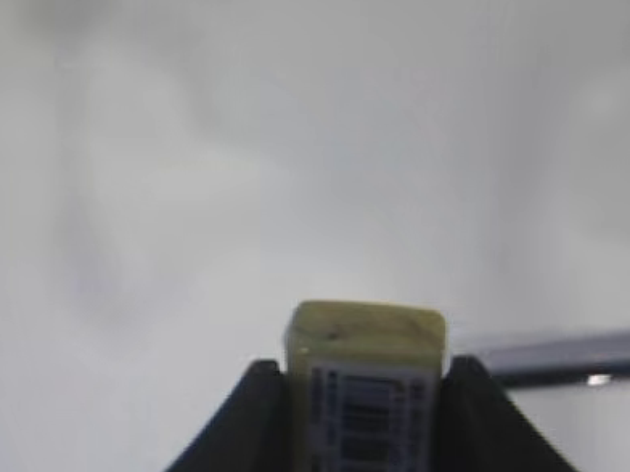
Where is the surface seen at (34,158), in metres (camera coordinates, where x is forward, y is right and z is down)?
(0.216, -0.074, -0.021)

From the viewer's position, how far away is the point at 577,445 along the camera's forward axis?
0.199m

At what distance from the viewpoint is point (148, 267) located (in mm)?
215

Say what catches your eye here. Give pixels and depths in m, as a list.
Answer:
- eraser (365,416): 0.110 m

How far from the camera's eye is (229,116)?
0.660 ft

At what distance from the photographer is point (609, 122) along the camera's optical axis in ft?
0.593

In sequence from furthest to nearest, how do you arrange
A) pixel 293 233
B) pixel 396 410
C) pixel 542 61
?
1. pixel 293 233
2. pixel 542 61
3. pixel 396 410

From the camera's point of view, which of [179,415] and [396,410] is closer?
[396,410]

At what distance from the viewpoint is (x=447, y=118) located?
189mm

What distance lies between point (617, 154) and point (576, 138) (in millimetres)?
10

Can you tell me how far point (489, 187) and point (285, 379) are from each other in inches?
3.90

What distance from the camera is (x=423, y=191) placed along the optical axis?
194 mm

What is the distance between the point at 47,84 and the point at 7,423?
0.098 meters

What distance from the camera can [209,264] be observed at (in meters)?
0.211

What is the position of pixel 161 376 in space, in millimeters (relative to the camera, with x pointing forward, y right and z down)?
(221, -42, 38)

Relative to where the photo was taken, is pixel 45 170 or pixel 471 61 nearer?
pixel 471 61

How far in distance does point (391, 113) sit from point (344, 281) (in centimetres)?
4.5

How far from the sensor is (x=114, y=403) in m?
0.226
